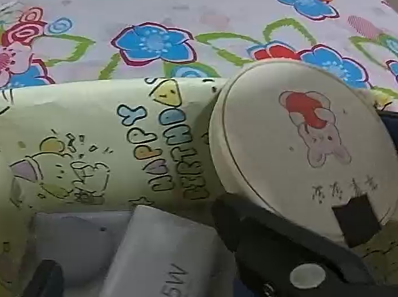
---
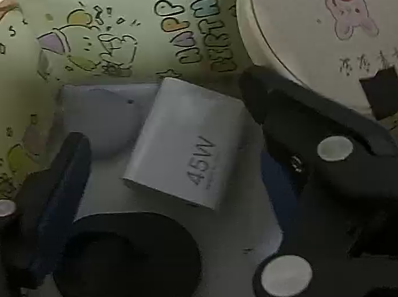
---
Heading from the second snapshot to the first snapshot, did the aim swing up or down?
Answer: up
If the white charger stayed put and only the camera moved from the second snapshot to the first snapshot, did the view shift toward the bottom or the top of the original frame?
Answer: the top
